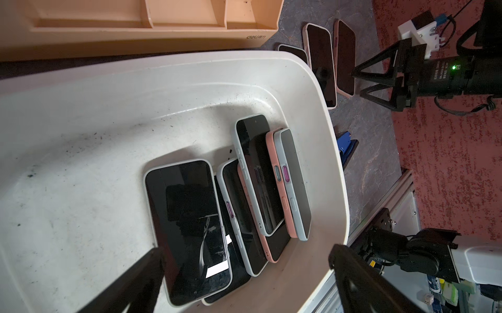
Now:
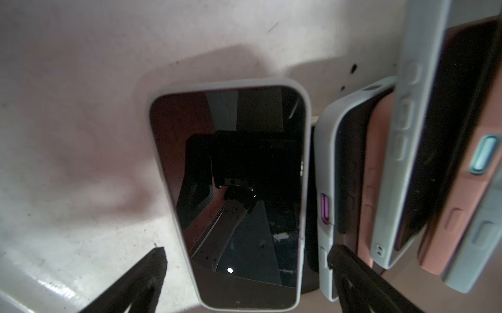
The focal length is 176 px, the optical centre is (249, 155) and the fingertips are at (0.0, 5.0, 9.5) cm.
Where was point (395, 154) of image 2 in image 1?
[245, 177]
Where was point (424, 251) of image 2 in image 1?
[286, 225]
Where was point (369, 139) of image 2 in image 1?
[239, 175]
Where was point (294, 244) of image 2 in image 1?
[219, 231]
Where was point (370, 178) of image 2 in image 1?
[245, 191]
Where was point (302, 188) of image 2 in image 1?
[216, 203]
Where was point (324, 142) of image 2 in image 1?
[220, 177]
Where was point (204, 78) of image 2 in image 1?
[168, 162]
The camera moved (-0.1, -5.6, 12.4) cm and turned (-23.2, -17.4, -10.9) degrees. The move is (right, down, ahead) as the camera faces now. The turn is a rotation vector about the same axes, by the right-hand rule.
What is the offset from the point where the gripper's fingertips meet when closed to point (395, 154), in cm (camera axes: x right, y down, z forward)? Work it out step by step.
Match in image 1: (245, 177)
Lens distortion: small
With the camera's turn undone = (245, 177) rotated by (23.2, 17.4, 10.9) degrees = (304, 108)
Disparity in x = 304 - 395 = -91 px
Pixels from centre = 304 - 249 = 55 px
Depth = (focal length * move right - pixels from centre * move ahead) / disparity = (176 * (-0.1) - 55 * 12.4) / (-91) = (-17.6 - 682) / (-91) = -699.6 / (-91) = 7.7 cm
Right of the camera = (x - centre x) * depth / focal length = (395 - 249) * 7.7 / 176 = 6.4 cm
Down from the camera = (y - centre y) * depth / focal length = (154 - 155) * 7.7 / 176 = 0.0 cm
Offset = (right, down, depth) - fingertips = (6.4, 0.0, 7.7) - (0.0, 5.0, 9.5) = (6.4, -5.0, -1.8) cm
Would closing now pinch that exact spot? no
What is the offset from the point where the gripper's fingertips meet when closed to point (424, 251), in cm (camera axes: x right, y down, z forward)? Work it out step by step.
Match in image 1: (286, 225)
Lens distortion: small
With the camera's turn undone = (286, 225) rotated by (23.2, 17.4, 10.9) degrees = (334, 164)
Disparity in x = 334 - 424 = -90 px
Pixels from centre = 334 - 249 = 85 px
Depth = (focal length * move right - pixels from centre * move ahead) / disparity = (176 * (-0.1) - 85 * 12.4) / (-90) = (-17.6 - 1054) / (-90) = -1071.6 / (-90) = 11.9 cm
Right of the camera ≈ 11.9 cm
Down from the camera ≈ 6.2 cm
Offset = (right, down, depth) - fingertips = (11.9, 6.2, 11.9) - (0.0, 5.0, 9.5) = (11.9, 1.2, 2.4) cm
Would closing now pinch that exact spot? no
